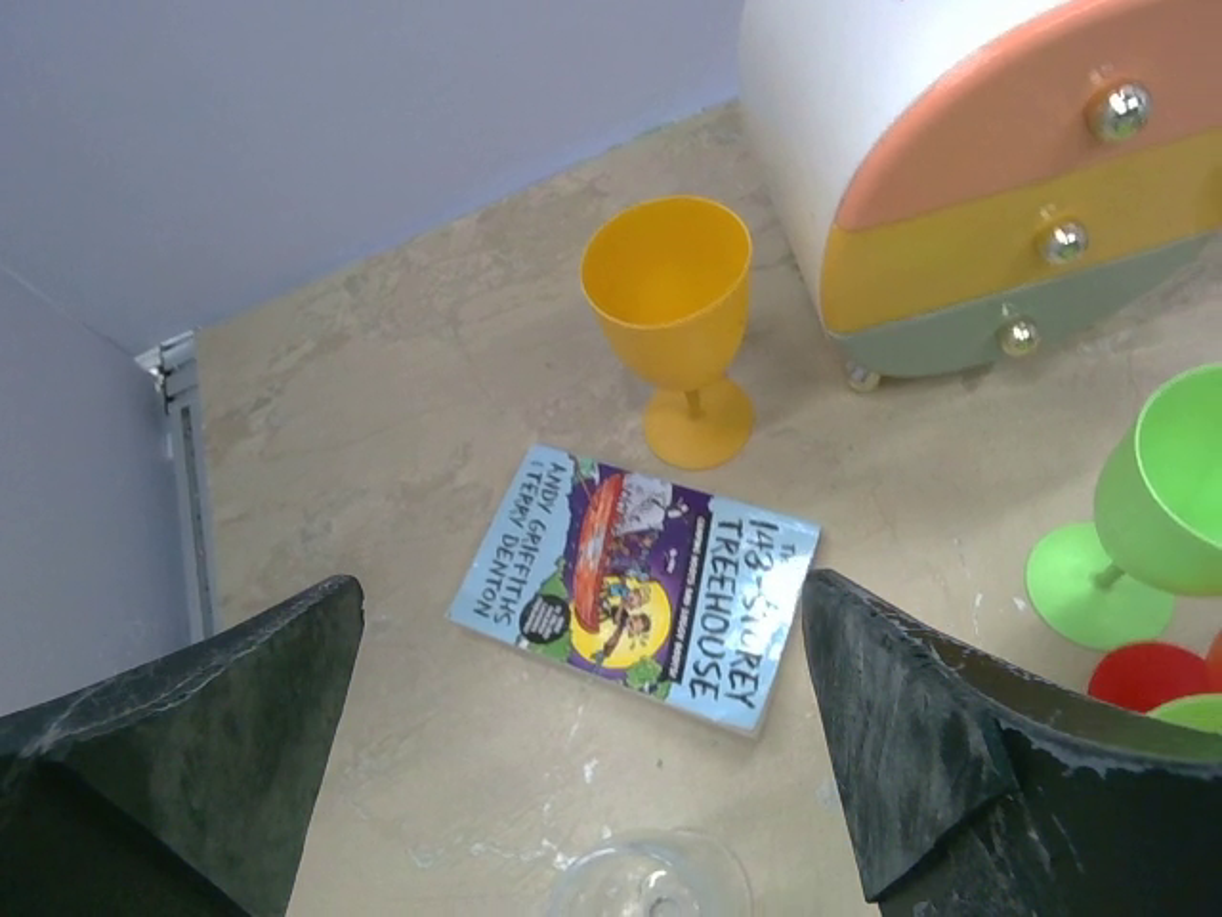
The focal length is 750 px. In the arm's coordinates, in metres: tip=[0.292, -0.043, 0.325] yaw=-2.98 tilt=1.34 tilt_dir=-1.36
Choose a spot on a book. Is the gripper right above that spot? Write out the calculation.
Book: pixel (652, 583)
Where the gripper would land: (716, 769)
Offset right in the picture ≈ -0.030 m
Offset up in the picture ≈ 0.102 m
Picture right, in the arm's axes = (cos(yaw), sin(yaw)) = (cos(-2.98), sin(-2.98)) = (-0.987, -0.161)
Picture up, in the arm's axes = (-sin(yaw), cos(yaw)) = (0.161, -0.987)
Move = offset right * picture right + offset up * picture up = -0.030 * (-0.987, -0.161) + 0.102 * (0.161, -0.987) = (0.046, -0.096) m
New position = tip + move = (0.292, -0.043) + (0.046, -0.096) = (0.338, -0.139) m
Distance to move = sqrt(0.046^2 + (-0.096)^2) = 0.106 m
Lined up (within 0.02 m)? 0.106 >= 0.02, so no
